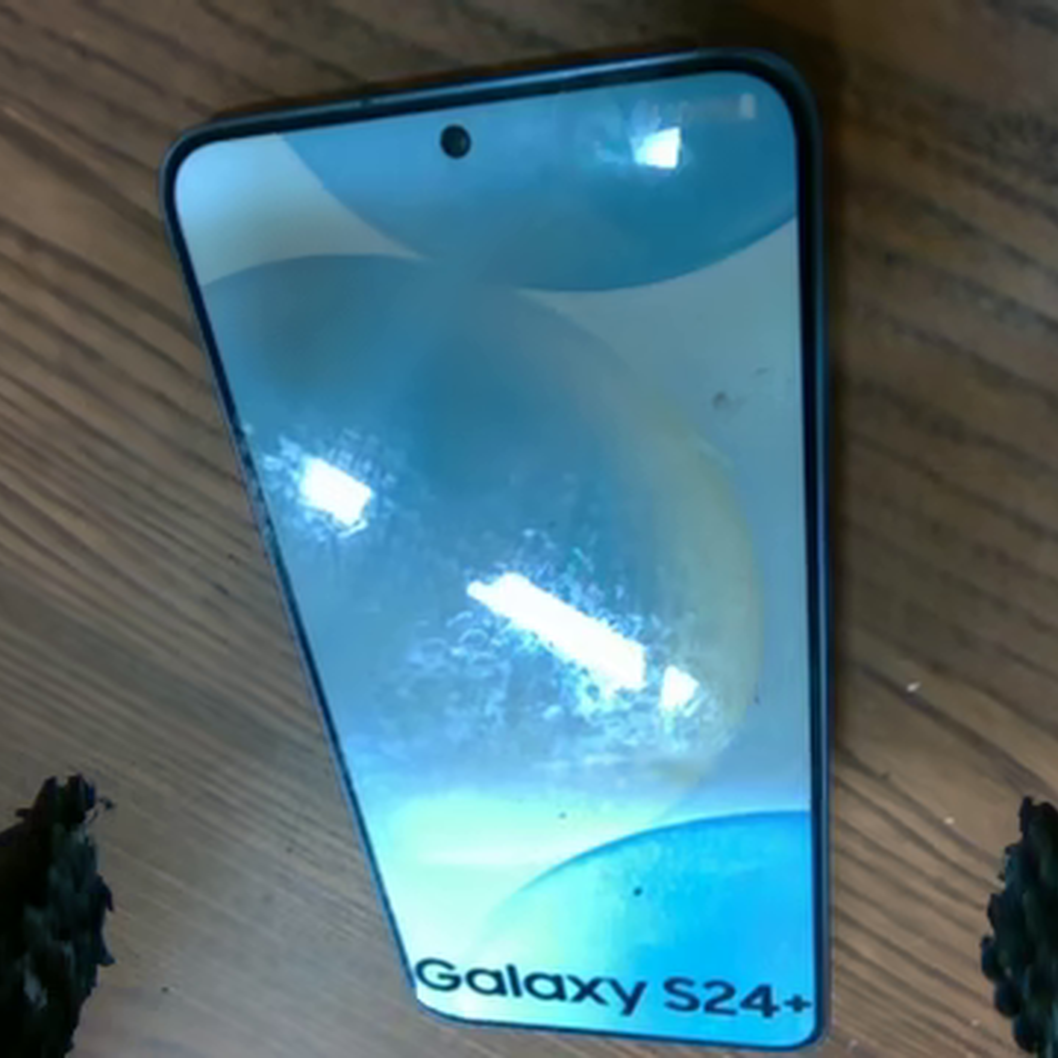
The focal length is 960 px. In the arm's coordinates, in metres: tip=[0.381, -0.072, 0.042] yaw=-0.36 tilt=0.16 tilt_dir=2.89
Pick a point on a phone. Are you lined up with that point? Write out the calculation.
Phone: pixel (504, 254)
Where the gripper would land: (601, 645)
Gap right in the image ≈ -0.012 m
Gap up in the image ≈ 0.052 m
Image right, in the arm's axes = (cos(yaw), sin(yaw)) = (cos(-0.36), sin(-0.36)) = (0.936, -0.352)
Image up, in the arm's axes = (-sin(yaw), cos(yaw)) = (0.352, 0.936)
Move = gap right × image right + gap up × image up = -0.012 × (0.936, -0.352) + 0.052 × (0.352, 0.936) = (0.007, 0.053) m
Goal = tip + move = (0.381, -0.072) + (0.007, 0.053) = (0.388, -0.019) m
Distance to move = √(0.007² + 0.053²) = 0.053 m
Lined up (within 0.02 m)? 0.053 ≥ 0.02, so no
